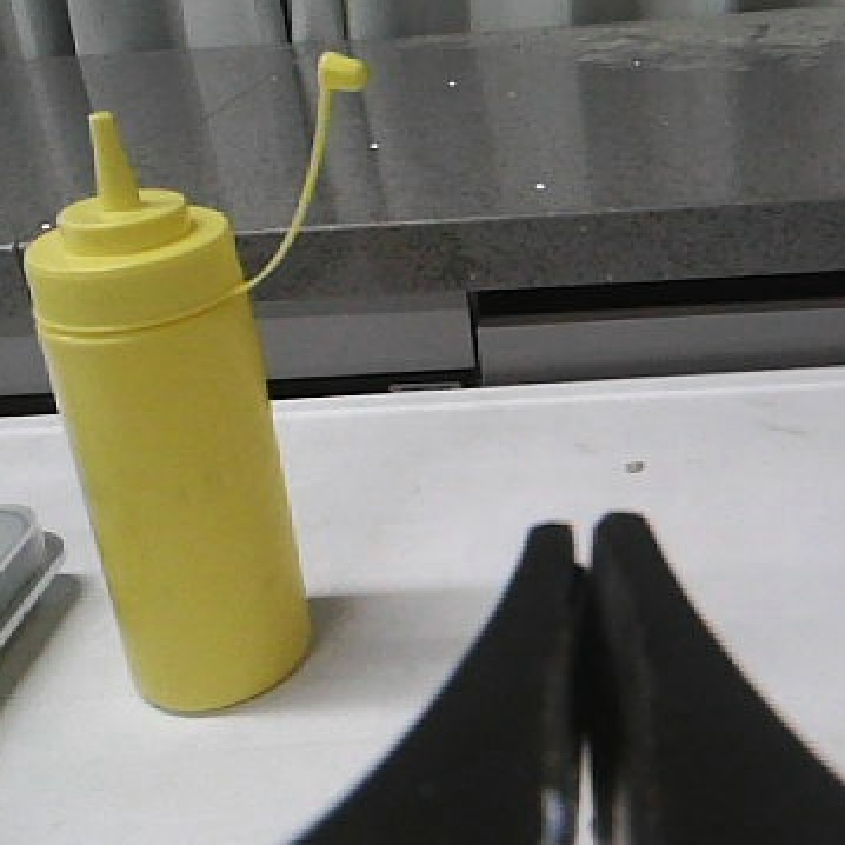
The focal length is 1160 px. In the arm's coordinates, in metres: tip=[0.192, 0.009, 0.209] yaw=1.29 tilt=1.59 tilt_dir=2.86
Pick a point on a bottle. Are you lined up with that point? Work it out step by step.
Bottle: at (135, 281)
Where the gripper would land if lowered straight down: below the image
Error right in the image ≈ -0.141 m
Error up in the image ≈ 0.221 m
Image right, in the arm's axes = (cos(yaw), sin(yaw)) = (cos(1.29), sin(1.29)) = (0.277, 0.961)
Image up, in the arm's axes = (-sin(yaw), cos(yaw)) = (-0.961, 0.277)
Move = error right × image right + error up × image up = -0.141 × (0.277, 0.961) + 0.221 × (-0.961, 0.277) = (-0.251, -0.074) m
New position = tip + move = (0.192, 0.009) + (-0.251, -0.074) = (-0.059, -0.065) m
Length of the move = √((-0.251)² + (-0.074)²) = 0.262 m
Lined up (within 0.02 m)? 0.262 ≥ 0.02, so no
